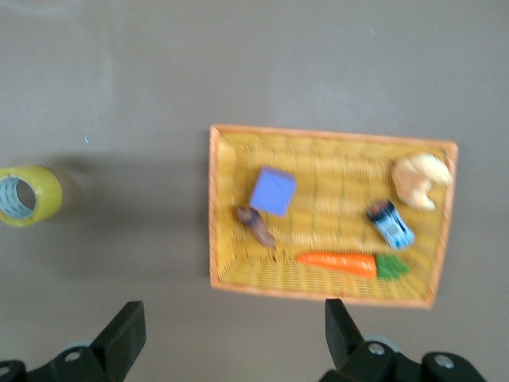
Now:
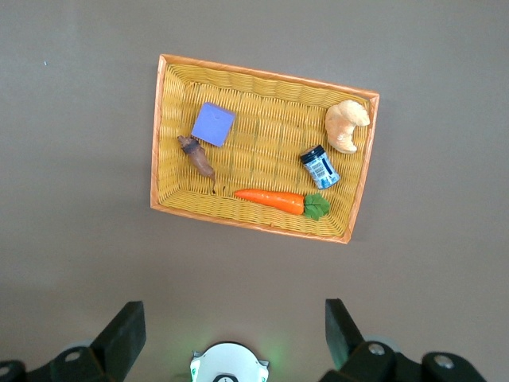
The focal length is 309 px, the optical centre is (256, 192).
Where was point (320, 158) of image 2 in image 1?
[391, 216]
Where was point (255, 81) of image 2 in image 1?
[315, 141]
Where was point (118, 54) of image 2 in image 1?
[160, 123]
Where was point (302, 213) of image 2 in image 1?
[375, 276]
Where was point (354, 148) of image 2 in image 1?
[431, 204]
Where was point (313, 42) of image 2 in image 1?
[371, 90]
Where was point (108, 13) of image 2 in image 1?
[148, 82]
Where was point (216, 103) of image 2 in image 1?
[272, 166]
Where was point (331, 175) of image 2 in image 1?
[405, 233]
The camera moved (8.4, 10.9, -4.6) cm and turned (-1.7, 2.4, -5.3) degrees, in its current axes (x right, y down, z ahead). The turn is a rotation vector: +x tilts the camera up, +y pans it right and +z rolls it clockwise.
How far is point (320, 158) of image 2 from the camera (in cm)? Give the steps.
Match in image 1: (391, 216)
Lens distortion: small
Without the rotation = (391, 216) rotated by (1.7, -2.4, 5.3) degrees = (373, 218)
Disparity in y = 218 − 158 = 60 px
Pixels from centre = 218 − 192 = 26 px
Depth = (focal length × move down − pixels from centre × move ahead) ÷ disparity = (309 × 10.9 − 26 × (-4.6)) ÷ 60 = (3368.1 − (-119.6)) ÷ 60 = 3487.7 ÷ 60 = 58.1 cm
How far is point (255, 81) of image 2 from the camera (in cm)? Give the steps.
Match in image 1: (315, 141)
Lens distortion: small
Without the rotation = (315, 141) rotated by (1.7, -2.4, 5.3) degrees = (307, 137)
Disparity in y = 137 − 81 = 56 px
Pixels from centre = 137 − 192 = -55 px
Depth = (focal length × move down − pixels from centre × move ahead) ÷ disparity = (309 × 10.9 − (-55) × (-4.6)) ÷ 56 = (3368.1 − 253) ÷ 56 = 3115.1 ÷ 56 = 55.6 cm
